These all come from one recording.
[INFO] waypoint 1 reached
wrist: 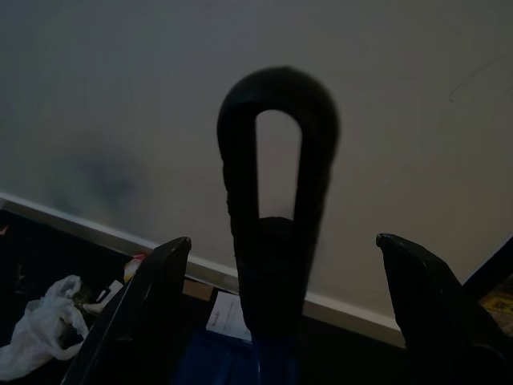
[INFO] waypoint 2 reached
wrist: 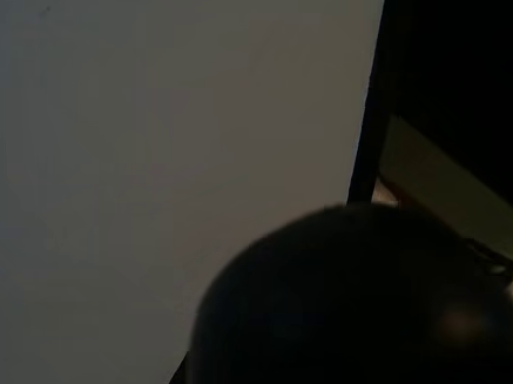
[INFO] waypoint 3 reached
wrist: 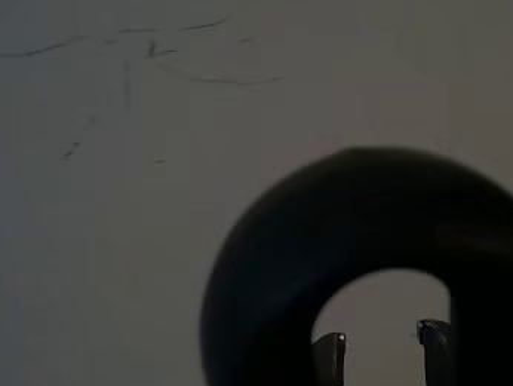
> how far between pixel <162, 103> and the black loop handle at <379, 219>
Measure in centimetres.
About 24.1 centimeters, straight-line.
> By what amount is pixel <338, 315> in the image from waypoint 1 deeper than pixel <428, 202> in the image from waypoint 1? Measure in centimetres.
Around 26.3 centimeters, I think.
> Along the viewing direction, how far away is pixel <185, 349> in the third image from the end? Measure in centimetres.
It's about 69.8 centimeters away.
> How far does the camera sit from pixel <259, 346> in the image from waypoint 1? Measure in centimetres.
About 10.6 centimeters.
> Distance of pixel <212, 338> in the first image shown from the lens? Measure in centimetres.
It's 70.8 centimeters away.
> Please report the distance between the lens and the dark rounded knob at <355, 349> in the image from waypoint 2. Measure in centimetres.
Roughly 7.0 centimeters.
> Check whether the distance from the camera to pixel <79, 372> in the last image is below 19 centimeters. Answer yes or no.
no
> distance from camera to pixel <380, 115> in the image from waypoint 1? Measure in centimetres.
That's 36.6 centimeters.
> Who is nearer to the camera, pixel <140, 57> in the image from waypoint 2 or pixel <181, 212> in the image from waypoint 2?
That's pixel <140, 57> in the image from waypoint 2.
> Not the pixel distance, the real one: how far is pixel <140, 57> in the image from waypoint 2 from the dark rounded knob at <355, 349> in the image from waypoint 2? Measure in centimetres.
The distance is about 39.7 centimeters.
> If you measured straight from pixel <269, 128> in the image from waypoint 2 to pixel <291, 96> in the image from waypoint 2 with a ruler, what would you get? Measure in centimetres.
It comes to 4.1 centimeters.
